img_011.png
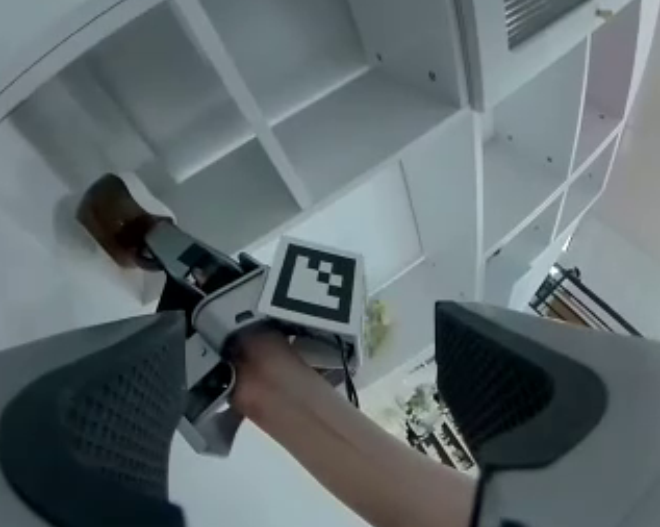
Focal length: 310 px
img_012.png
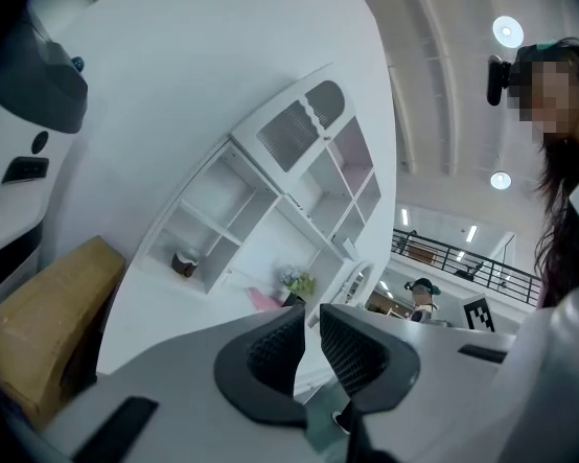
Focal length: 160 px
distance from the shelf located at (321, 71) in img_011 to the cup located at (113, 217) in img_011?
0.414 m.

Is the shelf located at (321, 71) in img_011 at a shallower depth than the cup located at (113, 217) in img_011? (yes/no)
No.

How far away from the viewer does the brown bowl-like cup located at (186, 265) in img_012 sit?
0.556 m.

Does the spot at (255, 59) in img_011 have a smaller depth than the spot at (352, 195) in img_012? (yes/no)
Yes.

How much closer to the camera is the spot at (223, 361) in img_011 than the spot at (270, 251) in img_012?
0.774 m.

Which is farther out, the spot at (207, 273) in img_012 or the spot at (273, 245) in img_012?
The spot at (273, 245) in img_012.

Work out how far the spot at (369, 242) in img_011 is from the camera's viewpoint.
0.893 m.

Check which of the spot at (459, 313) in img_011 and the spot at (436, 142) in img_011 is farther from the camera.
The spot at (436, 142) in img_011.

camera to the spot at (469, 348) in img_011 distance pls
0.081 m.

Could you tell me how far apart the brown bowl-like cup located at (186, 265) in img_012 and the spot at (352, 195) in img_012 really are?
0.944 m.

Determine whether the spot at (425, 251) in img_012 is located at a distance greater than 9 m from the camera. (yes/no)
No.

